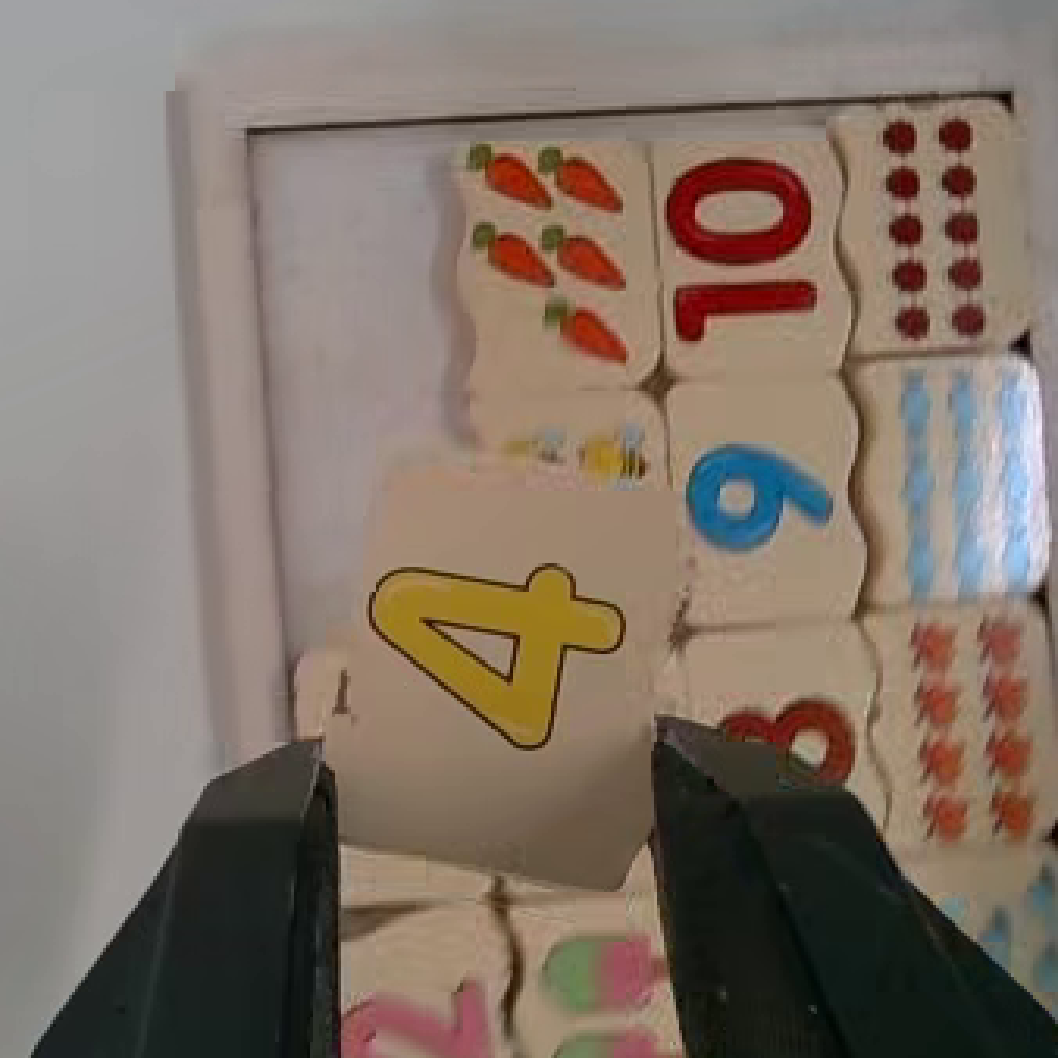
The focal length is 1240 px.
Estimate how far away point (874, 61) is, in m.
0.179
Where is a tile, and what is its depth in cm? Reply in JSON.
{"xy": [762, 452], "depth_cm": 17.7}
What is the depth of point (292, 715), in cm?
17.5
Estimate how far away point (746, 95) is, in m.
0.177
